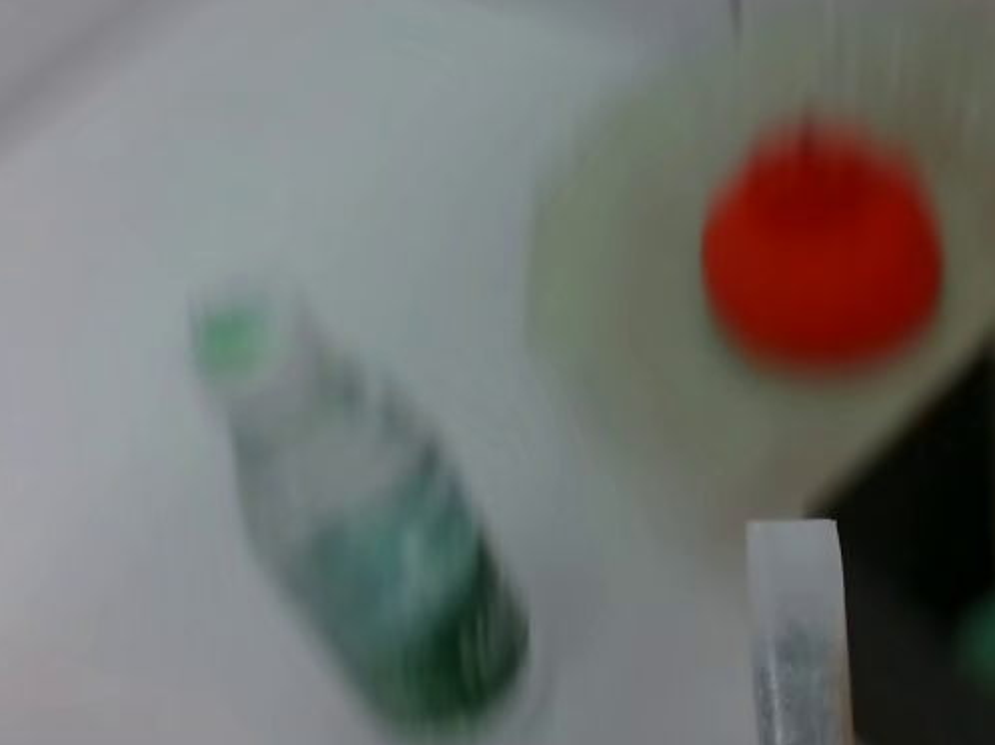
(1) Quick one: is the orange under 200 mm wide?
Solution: yep
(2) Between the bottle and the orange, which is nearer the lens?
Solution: the bottle
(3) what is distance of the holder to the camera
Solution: 352 mm
